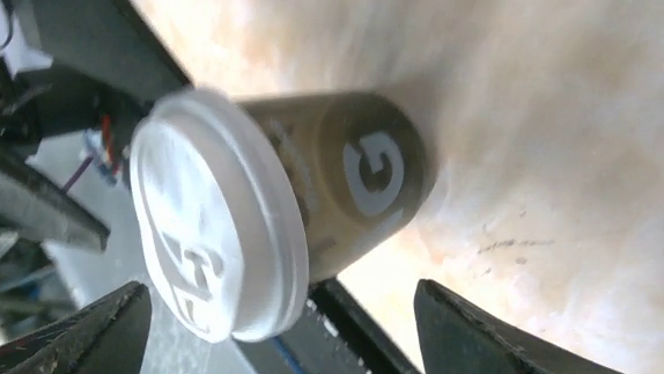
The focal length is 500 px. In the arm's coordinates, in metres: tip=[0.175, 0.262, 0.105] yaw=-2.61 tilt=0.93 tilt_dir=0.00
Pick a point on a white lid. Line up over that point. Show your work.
White lid: at (224, 246)
Spot straight below the gripper: (285, 290)
Error right in the picture ≈ -0.016 m
Error up in the picture ≈ 0.013 m
Picture right, in the arm's axes = (cos(yaw), sin(yaw)) = (cos(-2.61), sin(-2.61)) = (-0.862, -0.507)
Picture up, in the arm's axes = (-sin(yaw), cos(yaw)) = (0.507, -0.862)
Move = error right × picture right + error up × picture up = -0.016 × (-0.862, -0.507) + 0.013 × (0.507, -0.862) = (0.020, -0.003) m
Target = tip + move = (0.175, 0.262) + (0.020, -0.003) = (0.195, 0.259) m
Distance to move = √(0.020² + (-0.003)²) = 0.02022 m
Lined up already (within 0.02 m)? 0.02022 ≥ 0.02, so no
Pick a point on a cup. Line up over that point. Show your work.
Cup: at (279, 182)
Spot straight below the gripper: (285, 290)
Error right in the picture ≈ -0.007 m
Error up in the picture ≈ 0.031 m
Picture right, in the arm's axes = (cos(yaw), sin(yaw)) = (cos(-2.61), sin(-2.61)) = (-0.862, -0.507)
Picture up, in the arm's axes = (-sin(yaw), cos(yaw)) = (0.507, -0.862)
Move = error right × picture right + error up × picture up = -0.007 × (-0.862, -0.507) + 0.031 × (0.507, -0.862) = (0.022, -0.023) m
Target = tip + move = (0.175, 0.262) + (0.022, -0.023) = (0.197, 0.239) m
Distance to move = √(0.022² + (-0.023)²) = 0.032 m
Lined up already (within 0.02 m)? 0.032 ≥ 0.02, so no
